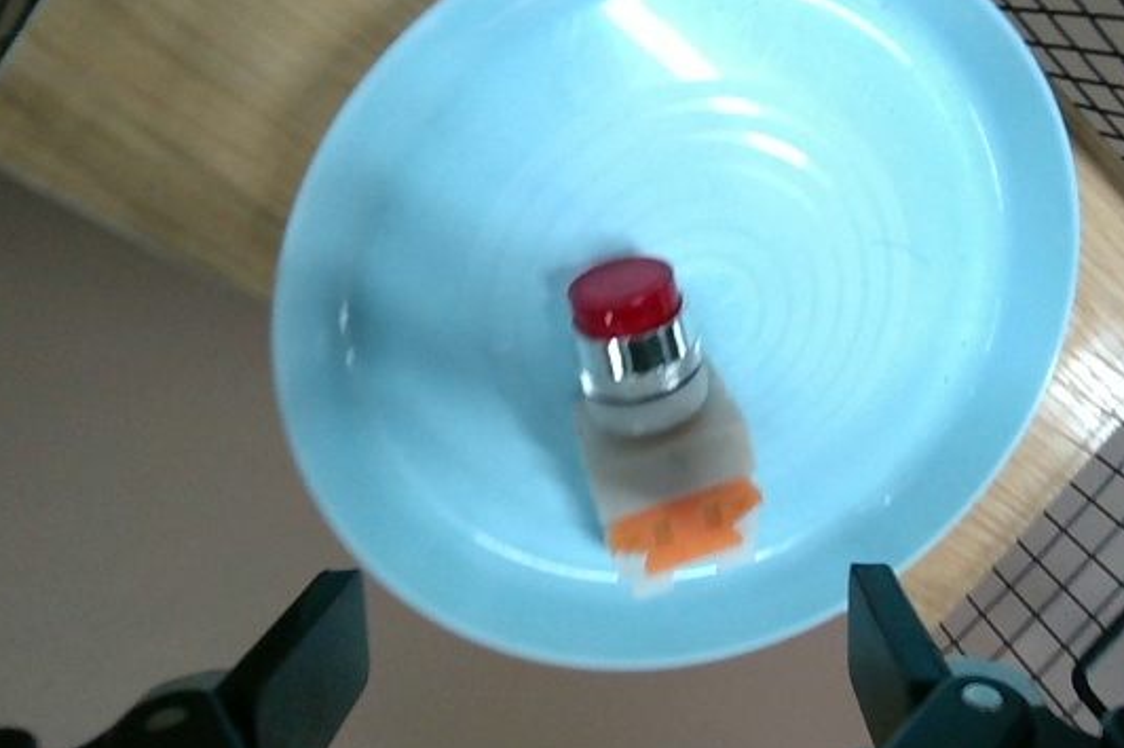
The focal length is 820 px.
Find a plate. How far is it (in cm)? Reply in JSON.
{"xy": [888, 180], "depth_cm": 19.9}
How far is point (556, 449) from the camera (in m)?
0.202
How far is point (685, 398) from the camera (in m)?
0.185
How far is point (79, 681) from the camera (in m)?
0.380
